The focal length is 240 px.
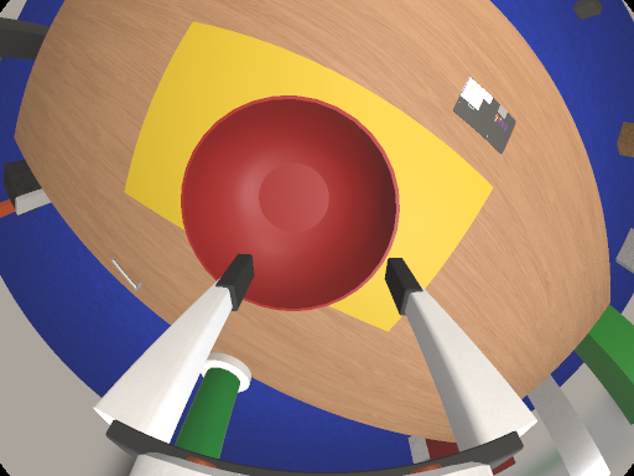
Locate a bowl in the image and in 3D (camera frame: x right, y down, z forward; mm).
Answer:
(291, 201), at (-26, -38, 249)

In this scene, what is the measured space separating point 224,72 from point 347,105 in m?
0.137

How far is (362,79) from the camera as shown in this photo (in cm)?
20.6

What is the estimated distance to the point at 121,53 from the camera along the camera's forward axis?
0.182 metres

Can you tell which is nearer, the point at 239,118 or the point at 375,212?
the point at 239,118

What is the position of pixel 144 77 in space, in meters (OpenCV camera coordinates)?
(-0.215, -0.200, 0.200)

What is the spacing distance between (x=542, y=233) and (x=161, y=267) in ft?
1.846

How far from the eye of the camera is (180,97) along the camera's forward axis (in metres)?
0.212

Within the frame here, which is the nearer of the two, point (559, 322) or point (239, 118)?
point (239, 118)

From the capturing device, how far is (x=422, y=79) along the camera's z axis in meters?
0.201

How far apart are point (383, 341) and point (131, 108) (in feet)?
1.539

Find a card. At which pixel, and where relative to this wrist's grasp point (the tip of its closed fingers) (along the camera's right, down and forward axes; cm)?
[484,115], offset (19.2, -15.7, 7.9)

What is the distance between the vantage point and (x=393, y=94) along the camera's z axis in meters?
0.210

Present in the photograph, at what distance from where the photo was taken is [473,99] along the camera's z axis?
0.662 feet

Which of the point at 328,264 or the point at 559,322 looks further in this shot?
the point at 559,322

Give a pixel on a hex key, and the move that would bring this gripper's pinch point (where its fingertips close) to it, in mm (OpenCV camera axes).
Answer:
[126,277], offset (-300, 45, 167)

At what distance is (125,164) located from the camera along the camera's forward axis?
0.239m

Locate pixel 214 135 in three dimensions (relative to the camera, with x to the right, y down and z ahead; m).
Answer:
(-0.083, -0.083, 0.173)

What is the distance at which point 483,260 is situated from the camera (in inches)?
10.65

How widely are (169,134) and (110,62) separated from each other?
6.99 inches
